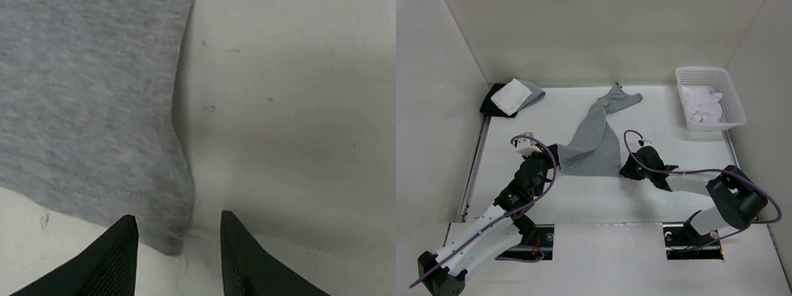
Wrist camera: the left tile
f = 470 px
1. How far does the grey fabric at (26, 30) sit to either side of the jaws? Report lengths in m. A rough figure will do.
That's 0.06 metres left.
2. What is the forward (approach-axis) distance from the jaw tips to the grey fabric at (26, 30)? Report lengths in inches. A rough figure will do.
About 3 inches.
